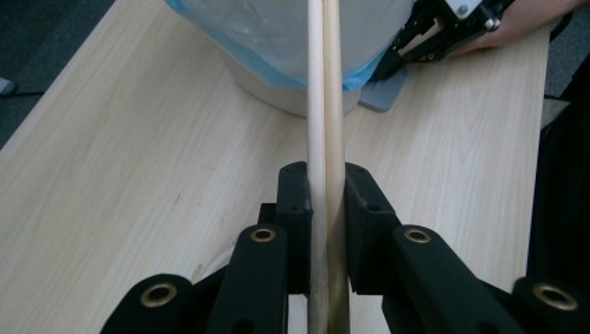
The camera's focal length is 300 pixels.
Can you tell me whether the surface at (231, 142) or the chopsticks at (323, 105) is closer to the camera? The chopsticks at (323, 105)
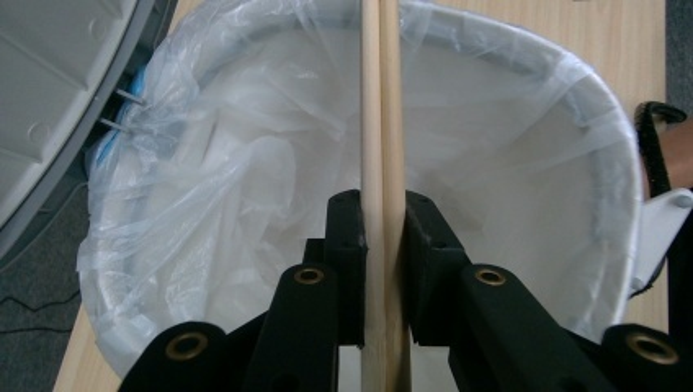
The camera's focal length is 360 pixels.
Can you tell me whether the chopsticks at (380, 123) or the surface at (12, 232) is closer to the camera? The chopsticks at (380, 123)
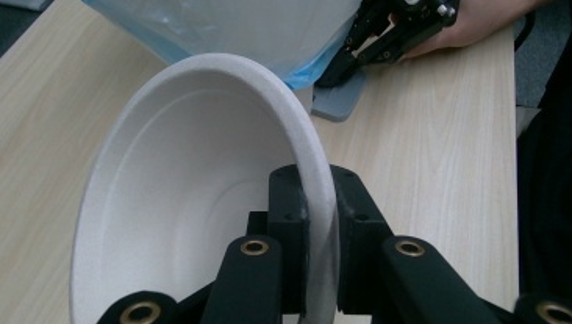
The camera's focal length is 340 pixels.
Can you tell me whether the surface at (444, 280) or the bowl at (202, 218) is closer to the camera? The surface at (444, 280)
